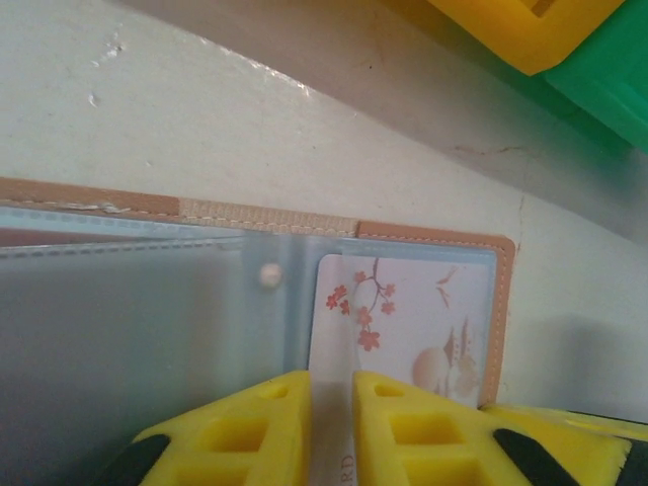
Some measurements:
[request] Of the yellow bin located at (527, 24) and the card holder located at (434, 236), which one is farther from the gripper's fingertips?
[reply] yellow bin
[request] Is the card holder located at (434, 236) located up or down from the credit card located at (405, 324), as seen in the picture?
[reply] up
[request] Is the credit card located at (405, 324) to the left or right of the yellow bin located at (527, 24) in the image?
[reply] left
